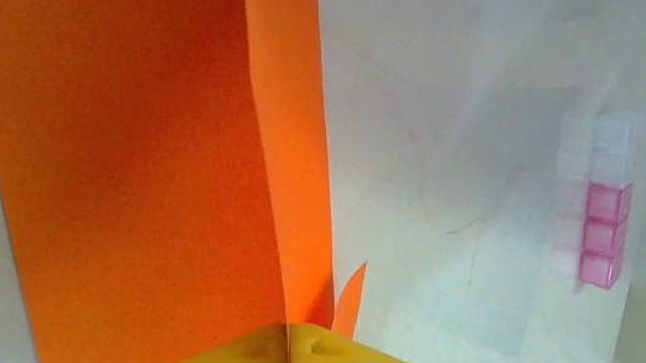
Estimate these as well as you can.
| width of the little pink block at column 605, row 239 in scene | 3.1 cm. |
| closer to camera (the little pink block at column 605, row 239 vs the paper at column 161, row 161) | The paper. |
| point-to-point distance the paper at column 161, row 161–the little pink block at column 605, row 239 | 40.2 cm. |
